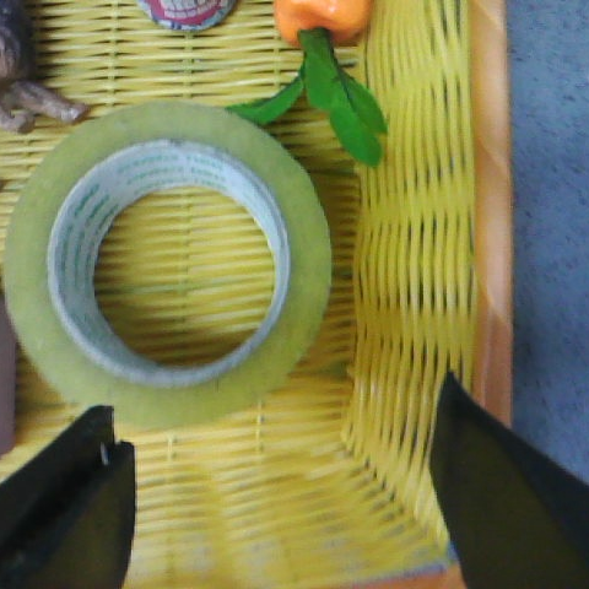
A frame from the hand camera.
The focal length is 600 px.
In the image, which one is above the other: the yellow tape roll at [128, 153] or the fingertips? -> In the image, the yellow tape roll at [128, 153] is above the fingertips.
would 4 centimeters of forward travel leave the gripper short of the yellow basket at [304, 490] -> yes
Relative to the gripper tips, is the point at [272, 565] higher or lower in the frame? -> The point at [272, 565] is lower in the frame.
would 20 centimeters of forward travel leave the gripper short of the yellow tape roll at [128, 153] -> no
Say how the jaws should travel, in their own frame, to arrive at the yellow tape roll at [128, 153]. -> You'd move 5.3 centimeters left, 3.7 centimeters up and 11.9 centimeters forward.
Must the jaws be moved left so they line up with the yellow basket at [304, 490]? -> no
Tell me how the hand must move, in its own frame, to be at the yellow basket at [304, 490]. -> The hand-frame displacement from the fingertips to the yellow basket at [304, 490] is 1.1 centimeters right, 8.8 centimeters down and 9.4 centimeters forward.
